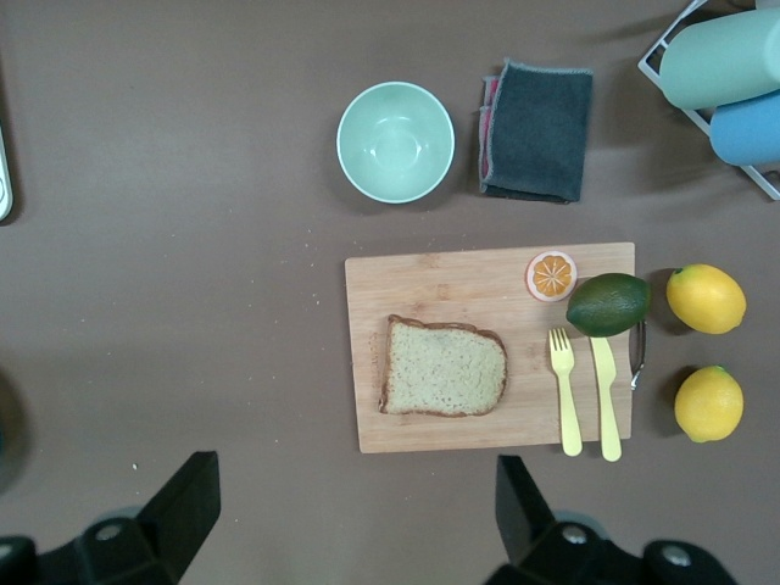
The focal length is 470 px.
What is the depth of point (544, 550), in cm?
10.0
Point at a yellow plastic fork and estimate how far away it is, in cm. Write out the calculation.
Location: (566, 390)
Edges: (558, 328), (575, 456)
Apparent size = √((575 − 558)² + (456 − 328)²) = 129 px
Physical size ≈ 15.9 cm
Distance = focal length × physical size / apparent size = 470 × 15.9 / 129 = 57.9 cm
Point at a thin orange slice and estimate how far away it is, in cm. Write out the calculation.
Location: (553, 276)
Edges: (525, 276), (577, 276)
Apparent size = 577 − 525 = 52 px
Physical size ≈ 5.8 cm
Distance = focal length × physical size / apparent size = 470 × 5.8 / 52 = 52.4 cm
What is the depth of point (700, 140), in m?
0.52
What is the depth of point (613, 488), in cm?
59.0
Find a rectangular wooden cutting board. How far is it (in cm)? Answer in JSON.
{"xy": [457, 274], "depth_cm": 54.1}
